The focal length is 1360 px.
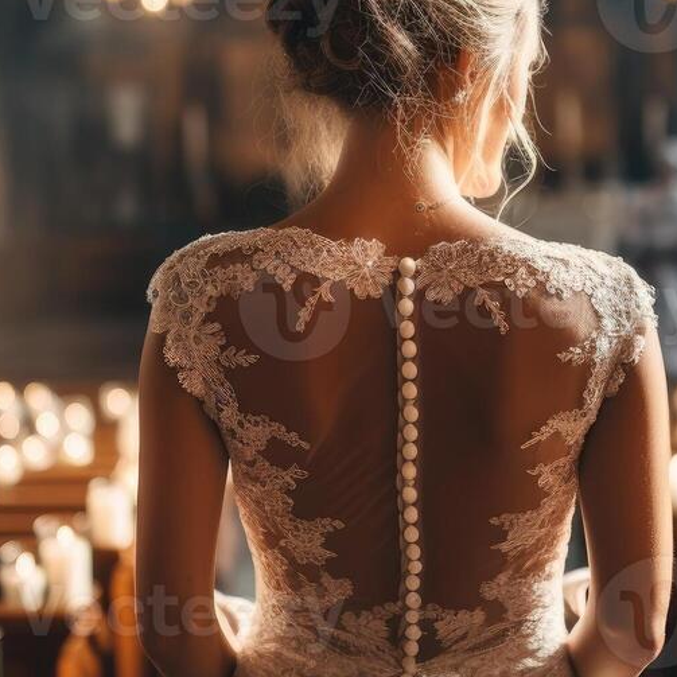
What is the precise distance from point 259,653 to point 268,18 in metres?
0.83

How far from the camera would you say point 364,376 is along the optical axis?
1617 millimetres

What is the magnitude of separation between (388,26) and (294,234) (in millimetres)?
268

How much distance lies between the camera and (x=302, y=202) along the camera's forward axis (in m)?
1.88

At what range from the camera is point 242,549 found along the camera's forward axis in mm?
7676

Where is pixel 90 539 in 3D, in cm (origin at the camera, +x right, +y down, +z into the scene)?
(-77, 62, 427)

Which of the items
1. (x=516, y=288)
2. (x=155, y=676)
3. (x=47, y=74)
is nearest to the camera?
(x=516, y=288)

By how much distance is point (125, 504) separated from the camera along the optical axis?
4272mm

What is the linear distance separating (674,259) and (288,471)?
8.66 m

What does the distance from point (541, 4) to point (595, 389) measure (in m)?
0.51

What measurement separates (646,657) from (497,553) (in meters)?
0.27

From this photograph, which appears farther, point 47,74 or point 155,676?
point 47,74

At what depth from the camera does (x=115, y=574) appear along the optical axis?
13.1 ft

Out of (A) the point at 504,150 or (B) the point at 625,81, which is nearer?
(A) the point at 504,150

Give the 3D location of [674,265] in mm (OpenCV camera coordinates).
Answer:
(2495, -540, 9979)

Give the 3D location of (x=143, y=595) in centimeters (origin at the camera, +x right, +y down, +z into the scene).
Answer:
(-25, 33, 174)

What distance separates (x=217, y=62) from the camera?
17.8 m

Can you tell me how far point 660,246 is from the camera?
9.88 m

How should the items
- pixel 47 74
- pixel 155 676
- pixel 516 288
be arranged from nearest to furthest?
1. pixel 516 288
2. pixel 155 676
3. pixel 47 74

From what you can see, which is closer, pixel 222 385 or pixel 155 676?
pixel 222 385

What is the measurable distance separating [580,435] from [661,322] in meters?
8.49

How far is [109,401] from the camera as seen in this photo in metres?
6.88

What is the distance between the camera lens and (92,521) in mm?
4289
